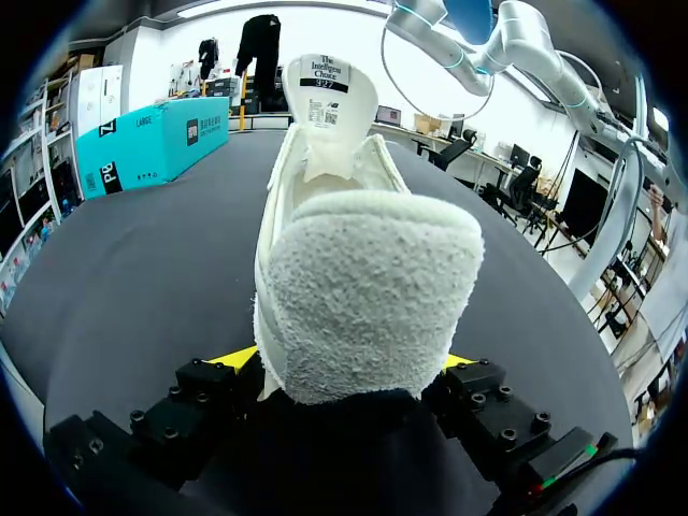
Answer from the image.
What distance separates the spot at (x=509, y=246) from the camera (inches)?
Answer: That's 11.6 in.
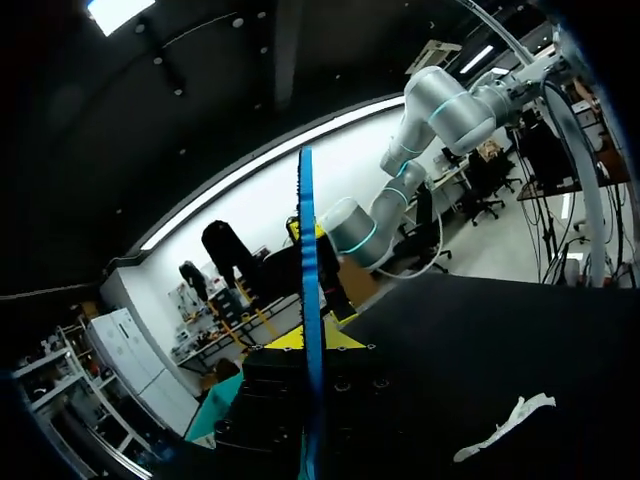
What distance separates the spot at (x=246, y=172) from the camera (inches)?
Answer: That's 113.6 in.
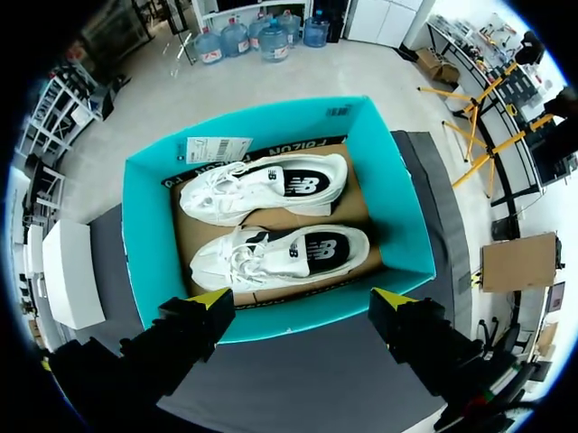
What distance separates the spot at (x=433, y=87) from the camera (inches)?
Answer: That's 58.9 in.
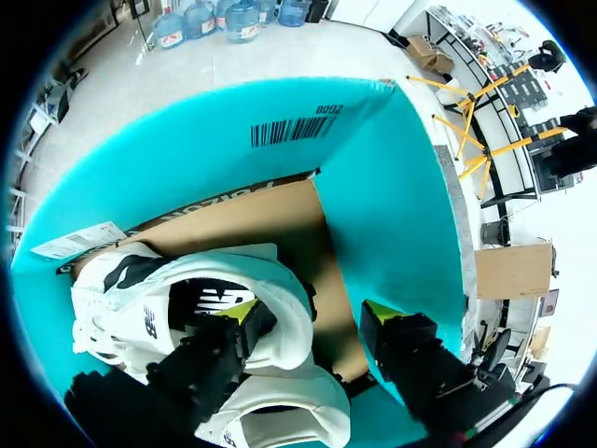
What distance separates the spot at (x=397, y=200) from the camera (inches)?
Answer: That's 3.8 in.
